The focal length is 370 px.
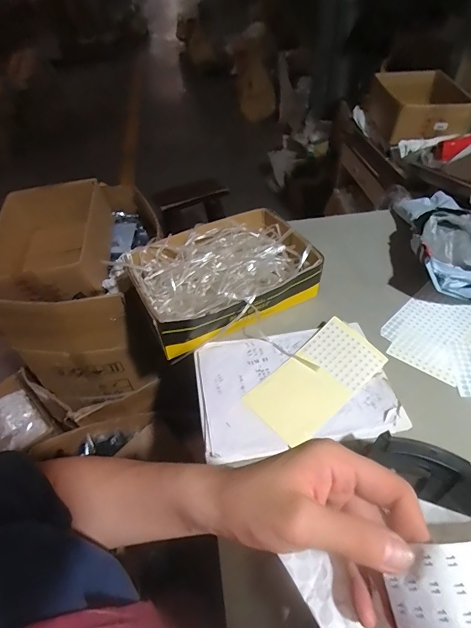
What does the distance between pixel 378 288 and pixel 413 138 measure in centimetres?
64.6

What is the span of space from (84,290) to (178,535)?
0.664 meters

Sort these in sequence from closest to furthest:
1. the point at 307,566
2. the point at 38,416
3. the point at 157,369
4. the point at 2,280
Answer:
1. the point at 307,566
2. the point at 2,280
3. the point at 157,369
4. the point at 38,416

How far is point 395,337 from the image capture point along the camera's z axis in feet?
2.298

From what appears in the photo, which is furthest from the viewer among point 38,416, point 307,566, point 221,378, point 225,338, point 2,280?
point 38,416

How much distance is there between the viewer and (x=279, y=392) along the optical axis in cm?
62.2

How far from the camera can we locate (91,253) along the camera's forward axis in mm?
802

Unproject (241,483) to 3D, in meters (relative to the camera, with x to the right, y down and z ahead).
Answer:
(0.004, 0.112, 0.242)

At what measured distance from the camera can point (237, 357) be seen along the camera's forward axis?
0.674 m

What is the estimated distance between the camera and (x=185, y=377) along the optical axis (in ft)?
3.432

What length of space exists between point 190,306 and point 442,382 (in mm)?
467

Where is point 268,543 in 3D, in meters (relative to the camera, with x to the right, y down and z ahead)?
(0.019, 0.132, 0.210)

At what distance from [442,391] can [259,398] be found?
0.314 metres

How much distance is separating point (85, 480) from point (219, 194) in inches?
58.06

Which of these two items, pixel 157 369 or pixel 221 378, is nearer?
pixel 221 378

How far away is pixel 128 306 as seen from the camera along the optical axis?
0.811 metres

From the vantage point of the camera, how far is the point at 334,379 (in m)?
0.629

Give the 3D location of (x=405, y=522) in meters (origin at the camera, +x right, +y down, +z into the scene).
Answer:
(0.098, 0.120, 0.212)

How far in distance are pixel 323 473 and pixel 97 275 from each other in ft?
2.321

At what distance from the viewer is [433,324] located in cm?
72.2

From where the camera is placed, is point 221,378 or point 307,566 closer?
point 307,566

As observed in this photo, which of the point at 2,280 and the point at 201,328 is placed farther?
the point at 2,280

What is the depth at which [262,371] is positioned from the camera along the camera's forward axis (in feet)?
2.141
